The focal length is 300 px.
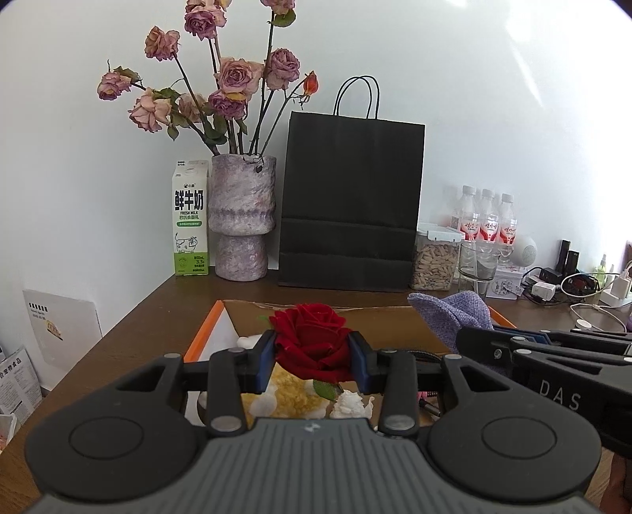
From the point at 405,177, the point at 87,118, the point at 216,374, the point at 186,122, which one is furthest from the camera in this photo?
the point at 87,118

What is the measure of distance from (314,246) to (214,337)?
310 mm

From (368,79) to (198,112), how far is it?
0.359 metres

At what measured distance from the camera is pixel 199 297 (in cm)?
47.7

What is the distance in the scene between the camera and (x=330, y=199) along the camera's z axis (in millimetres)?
519

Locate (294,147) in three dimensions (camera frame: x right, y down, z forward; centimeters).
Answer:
(-3.3, -20.7, 49.6)

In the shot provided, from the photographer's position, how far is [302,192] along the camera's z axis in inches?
20.25

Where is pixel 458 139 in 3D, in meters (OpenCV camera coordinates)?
(0.333, -0.288, 0.579)

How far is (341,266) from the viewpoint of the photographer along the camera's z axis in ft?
1.788

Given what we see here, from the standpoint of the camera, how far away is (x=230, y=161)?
47.8 cm

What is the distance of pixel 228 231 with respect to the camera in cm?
51.1

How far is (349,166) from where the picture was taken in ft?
1.659

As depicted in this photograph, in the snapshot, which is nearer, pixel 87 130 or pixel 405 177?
pixel 405 177

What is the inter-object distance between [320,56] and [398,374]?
65.4 cm

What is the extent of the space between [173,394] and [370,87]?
651mm

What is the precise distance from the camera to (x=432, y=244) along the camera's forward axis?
540mm

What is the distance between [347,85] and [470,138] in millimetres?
311

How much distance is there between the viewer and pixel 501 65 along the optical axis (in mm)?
513

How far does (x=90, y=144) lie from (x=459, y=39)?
3.204 ft

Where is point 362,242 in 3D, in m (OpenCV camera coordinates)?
(0.089, -0.039, 0.535)

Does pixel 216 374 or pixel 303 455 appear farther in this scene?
pixel 216 374

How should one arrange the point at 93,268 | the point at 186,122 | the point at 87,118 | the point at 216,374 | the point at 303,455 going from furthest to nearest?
1. the point at 93,268
2. the point at 87,118
3. the point at 186,122
4. the point at 216,374
5. the point at 303,455

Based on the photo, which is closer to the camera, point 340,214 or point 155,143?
point 340,214
